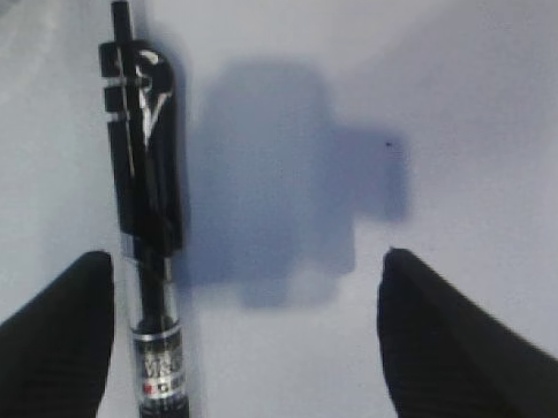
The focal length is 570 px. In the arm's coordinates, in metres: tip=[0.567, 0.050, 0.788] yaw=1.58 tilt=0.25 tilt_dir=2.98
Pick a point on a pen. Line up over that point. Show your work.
Pen: pixel (140, 90)
Spot straight below the gripper: (243, 267)
Error right in the image ≈ -0.023 m
Error up in the image ≈ 0.042 m
Image right, in the arm's axes = (cos(yaw), sin(yaw)) = (cos(1.58), sin(1.58)) = (-0.009, 1.000)
Image up, in the arm's axes = (-sin(yaw), cos(yaw)) = (-1.000, -0.009)
Move = error right * image right + error up * image up = -0.023 * (-0.009, 1.000) + 0.042 * (-1.000, -0.009) = (-0.042, -0.023) m
New position = tip + move = (0.567, 0.050) + (-0.042, -0.023) = (0.525, 0.027) m
Length of the move = sqrt((-0.042)^2 + (-0.023)^2) = 0.048 m
Lined up already (within 0.02 m)? 0.048 >= 0.02, so no
